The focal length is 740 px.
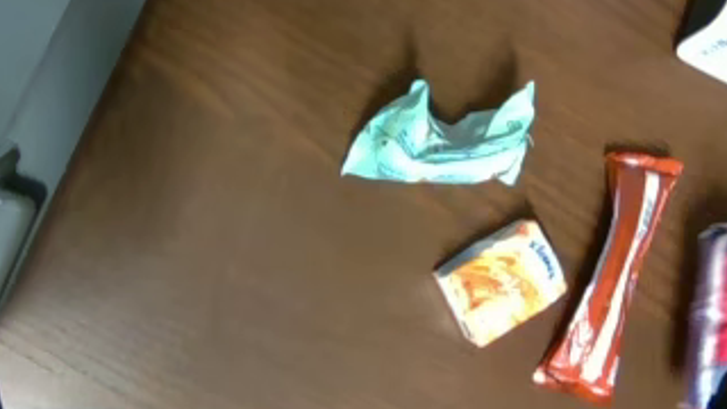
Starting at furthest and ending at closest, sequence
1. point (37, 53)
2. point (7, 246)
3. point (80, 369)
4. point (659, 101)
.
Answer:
point (659, 101), point (80, 369), point (37, 53), point (7, 246)

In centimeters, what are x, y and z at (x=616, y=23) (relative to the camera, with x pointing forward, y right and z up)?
(54.1, 18.7, 13.4)

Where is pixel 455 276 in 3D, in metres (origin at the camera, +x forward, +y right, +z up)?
(0.472, 0.057, -0.044)

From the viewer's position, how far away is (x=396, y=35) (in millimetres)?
498

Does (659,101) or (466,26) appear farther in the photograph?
(659,101)

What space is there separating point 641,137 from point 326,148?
236 mm

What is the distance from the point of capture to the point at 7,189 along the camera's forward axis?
0.242m

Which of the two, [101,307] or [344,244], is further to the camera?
[344,244]

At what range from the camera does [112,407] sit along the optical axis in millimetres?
442

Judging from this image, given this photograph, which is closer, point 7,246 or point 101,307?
point 7,246

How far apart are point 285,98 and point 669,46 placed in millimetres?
295

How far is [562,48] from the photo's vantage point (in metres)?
0.529

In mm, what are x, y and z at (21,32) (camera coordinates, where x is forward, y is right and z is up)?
(408, -195, 98)

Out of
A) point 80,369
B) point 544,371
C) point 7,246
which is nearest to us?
point 7,246

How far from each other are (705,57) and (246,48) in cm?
33.4

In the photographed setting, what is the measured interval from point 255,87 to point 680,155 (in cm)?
31.6

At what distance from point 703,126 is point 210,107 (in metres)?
0.364

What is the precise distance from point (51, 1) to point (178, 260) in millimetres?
170

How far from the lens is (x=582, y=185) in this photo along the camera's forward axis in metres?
0.528

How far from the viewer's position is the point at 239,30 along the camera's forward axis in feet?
1.543

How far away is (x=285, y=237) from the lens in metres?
0.472

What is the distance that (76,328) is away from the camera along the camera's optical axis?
0.438 metres

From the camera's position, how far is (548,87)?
0.525m
